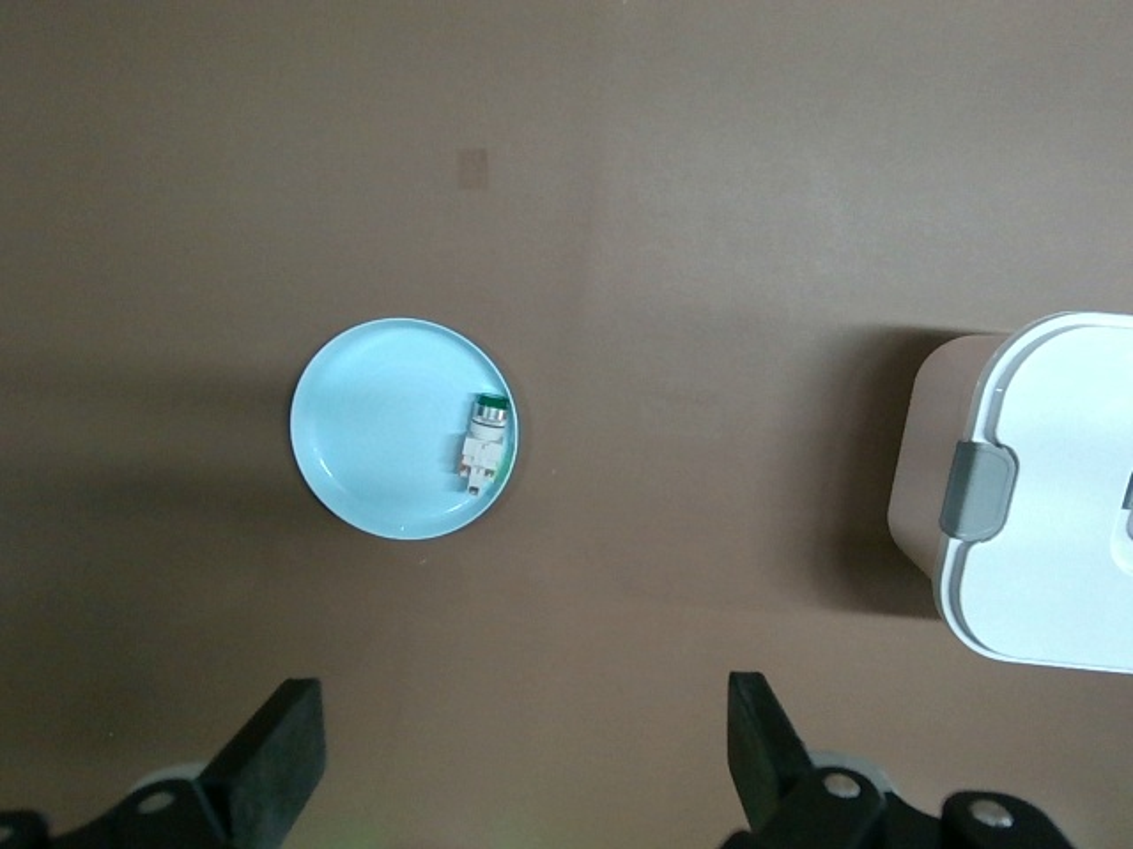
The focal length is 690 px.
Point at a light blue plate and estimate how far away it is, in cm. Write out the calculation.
Pixel: (383, 398)
Endpoints: (291, 428), (517, 428)
Apparent size = 517 - 291 = 226 px
True size ≈ 18.7 cm
Distance from the camera = focal length × true size / apparent size = 690 × 18.7 / 226 = 57.1 cm
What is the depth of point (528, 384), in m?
0.571
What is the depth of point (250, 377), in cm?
56.5
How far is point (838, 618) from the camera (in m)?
0.619
